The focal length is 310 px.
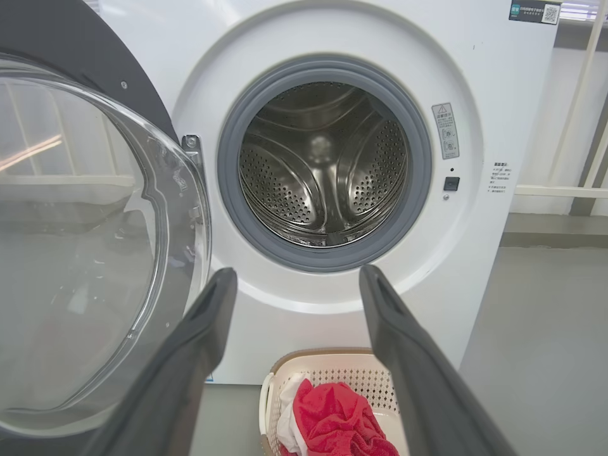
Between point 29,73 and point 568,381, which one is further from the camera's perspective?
point 568,381

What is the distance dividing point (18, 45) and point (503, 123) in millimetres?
507

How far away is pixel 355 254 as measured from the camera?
1.674 ft

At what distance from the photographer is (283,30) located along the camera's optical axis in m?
0.37

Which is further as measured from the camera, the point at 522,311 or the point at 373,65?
the point at 522,311

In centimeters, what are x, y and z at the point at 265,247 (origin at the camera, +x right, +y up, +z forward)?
(-6.3, -3.3, 50.9)

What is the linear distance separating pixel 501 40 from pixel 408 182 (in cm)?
21.3

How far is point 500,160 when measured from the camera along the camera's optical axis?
0.42 meters

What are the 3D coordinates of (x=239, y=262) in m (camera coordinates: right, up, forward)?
(-0.108, -0.059, 0.518)

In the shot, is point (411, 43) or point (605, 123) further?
point (605, 123)

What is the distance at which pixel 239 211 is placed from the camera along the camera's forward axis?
48.0 centimetres

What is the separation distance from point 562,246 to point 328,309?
4.159ft

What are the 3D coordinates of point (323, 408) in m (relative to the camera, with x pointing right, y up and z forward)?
(0.032, -0.285, 0.485)

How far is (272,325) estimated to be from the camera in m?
0.56

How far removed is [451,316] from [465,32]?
1.433 feet

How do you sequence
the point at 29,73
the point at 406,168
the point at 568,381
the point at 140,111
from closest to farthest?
the point at 29,73 → the point at 140,111 → the point at 406,168 → the point at 568,381

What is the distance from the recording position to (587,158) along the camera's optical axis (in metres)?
1.27

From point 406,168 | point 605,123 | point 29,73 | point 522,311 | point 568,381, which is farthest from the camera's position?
point 605,123

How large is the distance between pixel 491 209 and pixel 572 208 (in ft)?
4.46

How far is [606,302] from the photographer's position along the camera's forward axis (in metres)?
0.88

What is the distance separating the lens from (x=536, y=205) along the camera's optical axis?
1.39m

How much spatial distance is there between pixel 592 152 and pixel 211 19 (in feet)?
5.35

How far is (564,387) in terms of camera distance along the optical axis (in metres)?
0.63
